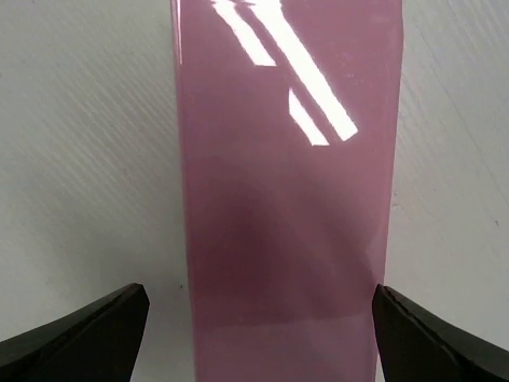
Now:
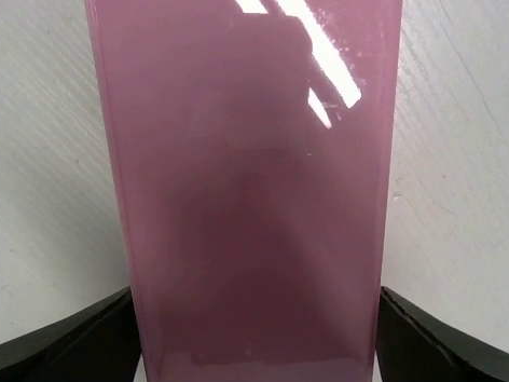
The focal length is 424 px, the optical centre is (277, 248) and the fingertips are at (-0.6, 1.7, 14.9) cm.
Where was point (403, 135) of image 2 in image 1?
[400, 155]
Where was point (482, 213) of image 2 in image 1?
[467, 221]
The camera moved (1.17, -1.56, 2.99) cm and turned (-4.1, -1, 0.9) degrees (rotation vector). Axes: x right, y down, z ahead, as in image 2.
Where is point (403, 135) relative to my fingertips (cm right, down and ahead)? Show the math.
Same point in image 1: (400, 155)
Lens distortion: small
With the camera's turn undone = (400, 155) rotated by (4.1, 1, -0.9) degrees = (409, 120)
Shift in y = 120 − 135 = -15 px
Pixels from centre = 120 − 248 = -128 px
Depth = (focal length × move down − pixels from centre × move ahead) / shift = (424 × (-1.56) − (-128) × 2.99) / (-15) = (-661.44 − (-382.72)) / (-15) = -278.72 / (-15) = 18.6 cm
Right of the camera = (x − centre x) × depth / focal length = (403 − 277) × 18.6 / 424 = 5.5 cm
Down from the camera = (y − centre y) × depth / focal length = (135 − 248) × 18.6 / 424 = -5.0 cm
Offset = (right, down, depth) − fingertips = (5.5, -5.0, 18.6) − (-0.6, 1.7, 14.9) = (6.1, -6.7, 3.7) cm
Between the fingers? no
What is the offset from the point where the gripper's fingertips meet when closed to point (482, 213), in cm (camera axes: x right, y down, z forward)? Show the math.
Same point in image 1: (467, 221)
Lens distortion: small
With the camera's turn undone = (467, 221) rotated by (4.1, 1, -0.9) degrees = (477, 187)
Shift in y = 187 − 213 = -26 px
Pixels from centre = 187 − 248 = -61 px
Depth = (focal length × move down − pixels from centre × move ahead) / shift = (424 × (-1.56) − (-61) × 2.99) / (-26) = (-661.44 − (-182.39)) / (-26) = -479.05 / (-26) = 18.4 cm
Right of the camera = (x − centre x) × depth / focal length = (482 − 277) × 18.4 / 424 = 8.9 cm
Down from the camera = (y − centre y) × depth / focal length = (213 − 248) × 18.4 / 424 = -1.5 cm
Offset = (right, down, depth) − fingertips = (8.9, -1.5, 18.4) − (-0.6, 1.7, 14.9) = (9.5, -3.2, 3.5) cm
Between the fingers? no
